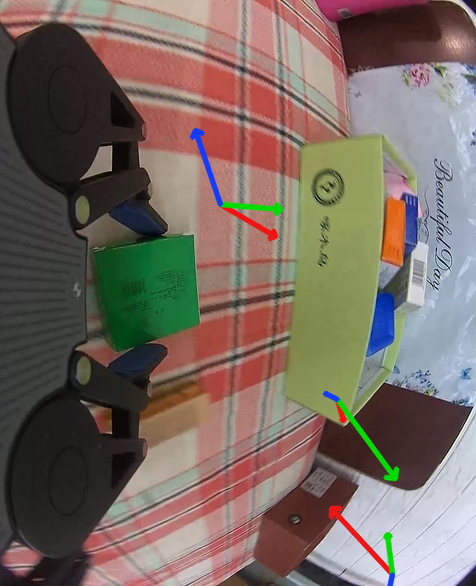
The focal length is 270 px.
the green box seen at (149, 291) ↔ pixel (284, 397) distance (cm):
23.7
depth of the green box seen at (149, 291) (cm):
13.8
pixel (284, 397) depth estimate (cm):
30.4
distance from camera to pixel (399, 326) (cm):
31.5
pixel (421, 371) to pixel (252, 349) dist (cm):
26.4
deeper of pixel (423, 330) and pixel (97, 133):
pixel (423, 330)
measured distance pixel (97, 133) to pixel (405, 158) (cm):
37.4
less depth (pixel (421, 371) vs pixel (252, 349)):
pixel (252, 349)
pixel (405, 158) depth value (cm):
27.6
